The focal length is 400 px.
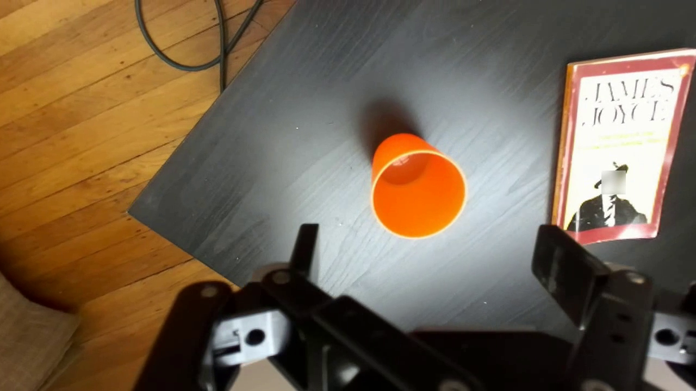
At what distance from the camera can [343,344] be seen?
3.25 inches

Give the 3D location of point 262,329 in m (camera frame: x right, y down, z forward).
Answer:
(-0.025, 0.038, 0.113)

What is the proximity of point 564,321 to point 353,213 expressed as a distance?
29.7 cm

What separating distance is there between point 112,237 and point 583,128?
105.1cm

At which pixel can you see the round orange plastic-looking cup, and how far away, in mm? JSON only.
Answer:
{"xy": [418, 190], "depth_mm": 377}

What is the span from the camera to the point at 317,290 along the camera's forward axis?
108 millimetres

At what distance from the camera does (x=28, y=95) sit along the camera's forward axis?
86.6 cm

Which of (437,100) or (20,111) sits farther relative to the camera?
(20,111)

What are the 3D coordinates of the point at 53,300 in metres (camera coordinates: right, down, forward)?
(-0.796, 0.278, 1.068)

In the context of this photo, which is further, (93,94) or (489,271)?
(93,94)

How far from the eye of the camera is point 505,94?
0.368 m

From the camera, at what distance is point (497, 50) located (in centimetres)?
35.1

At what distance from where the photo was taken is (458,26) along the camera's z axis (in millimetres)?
342

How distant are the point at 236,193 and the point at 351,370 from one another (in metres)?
0.332

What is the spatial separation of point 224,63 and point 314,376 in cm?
82.5

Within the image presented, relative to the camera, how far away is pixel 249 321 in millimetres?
110

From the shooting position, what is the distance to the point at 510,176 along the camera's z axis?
0.402 meters
